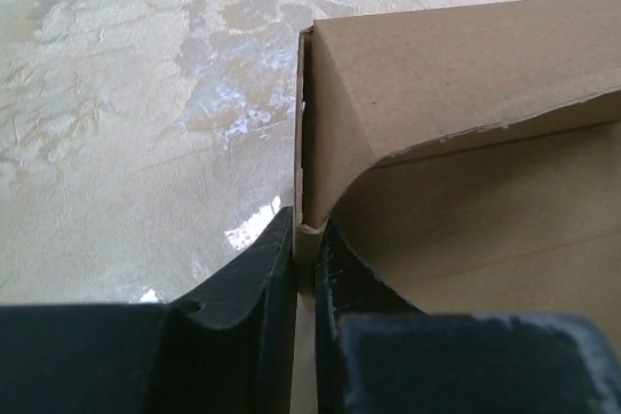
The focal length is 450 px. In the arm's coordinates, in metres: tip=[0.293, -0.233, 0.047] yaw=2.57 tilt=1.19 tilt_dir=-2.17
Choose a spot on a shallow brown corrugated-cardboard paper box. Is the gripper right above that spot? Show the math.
Shallow brown corrugated-cardboard paper box: at (494, 151)
Where the gripper would land: (308, 220)
Error right in the picture ≈ 0.086 m
Error up in the picture ≈ 0.040 m
Picture right, in the arm's axes = (cos(yaw), sin(yaw)) = (cos(2.57), sin(2.57)) = (-0.841, 0.541)
Picture up, in the arm's axes = (-sin(yaw), cos(yaw)) = (-0.541, -0.841)
Move = error right * picture right + error up * picture up = 0.086 * (-0.841, 0.541) + 0.040 * (-0.541, -0.841) = (-0.094, 0.013) m
Target = tip + move = (0.293, -0.233) + (-0.094, 0.013) = (0.199, -0.220) m
Length of the move = sqrt((-0.094)^2 + 0.013^2) = 0.095 m
Lined up (within 0.02 m)? 0.095 >= 0.02, so no
